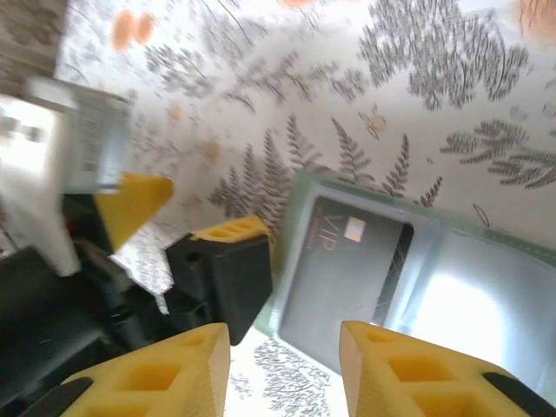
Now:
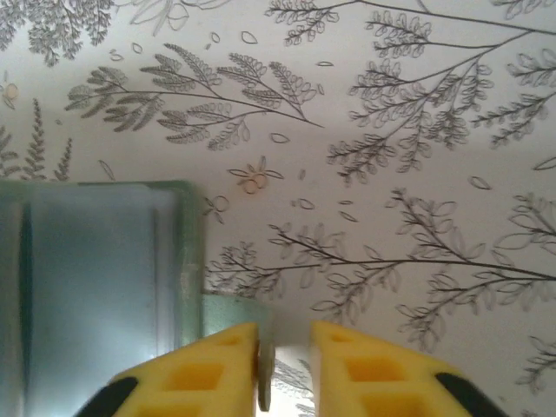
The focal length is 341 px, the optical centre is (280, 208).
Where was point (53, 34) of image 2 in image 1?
[439, 81]
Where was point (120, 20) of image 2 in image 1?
[530, 82]
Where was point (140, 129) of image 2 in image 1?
[535, 188]
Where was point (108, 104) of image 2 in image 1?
[496, 157]
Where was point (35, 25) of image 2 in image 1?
[418, 70]
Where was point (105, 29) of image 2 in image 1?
[509, 86]
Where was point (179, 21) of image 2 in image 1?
out of view
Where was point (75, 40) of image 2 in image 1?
[466, 91]
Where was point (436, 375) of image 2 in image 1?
on the gripper
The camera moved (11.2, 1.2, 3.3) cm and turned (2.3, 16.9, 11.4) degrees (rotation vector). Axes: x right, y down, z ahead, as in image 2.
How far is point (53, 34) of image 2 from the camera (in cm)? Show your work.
In image 1: (439, 81)
Lens distortion: small
Corrected for the turn = (439, 81) rotated by (-2.3, -16.9, -11.4) degrees = (304, 88)
Disparity in x = 304 - 53 = 251 px
Pixels from centre = 304 - 280 = 24 px
Depth = (focal length * move right - pixels from centre * move ahead) / disparity = (341 * 11.2 - 24 * 3.3) / 251 = (3819.2 - 79.2) / 251 = 3740 / 251 = 14.9 cm
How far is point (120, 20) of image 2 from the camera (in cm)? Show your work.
In image 1: (530, 82)
Lens distortion: small
Corrected for the turn = (530, 82) rotated by (-2.3, -16.9, -11.4) degrees = (375, 83)
Disparity in x = 375 - 120 = 255 px
Pixels from centre = 375 - 280 = 95 px
Depth = (focal length * move right - pixels from centre * move ahead) / disparity = (341 * 11.2 - 95 * 3.3) / 255 = (3819.2 - 313.5) / 255 = 3505.7 / 255 = 13.7 cm
